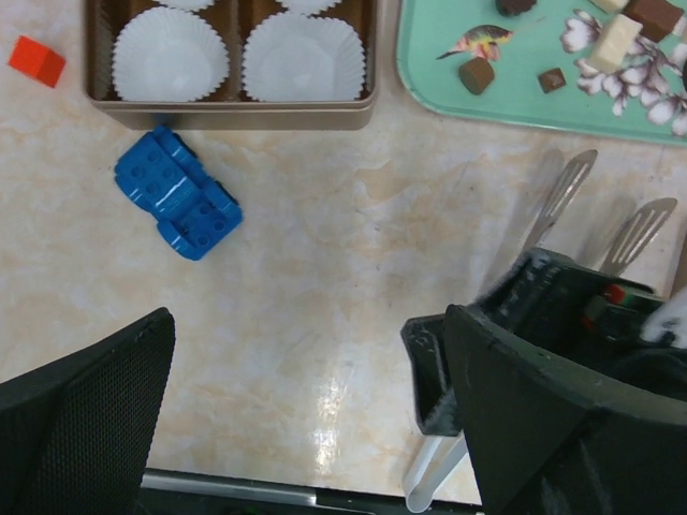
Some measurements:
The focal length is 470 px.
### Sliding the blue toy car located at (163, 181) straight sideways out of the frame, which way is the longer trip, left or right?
right

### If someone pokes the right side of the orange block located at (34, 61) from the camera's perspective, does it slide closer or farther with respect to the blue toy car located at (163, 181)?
farther

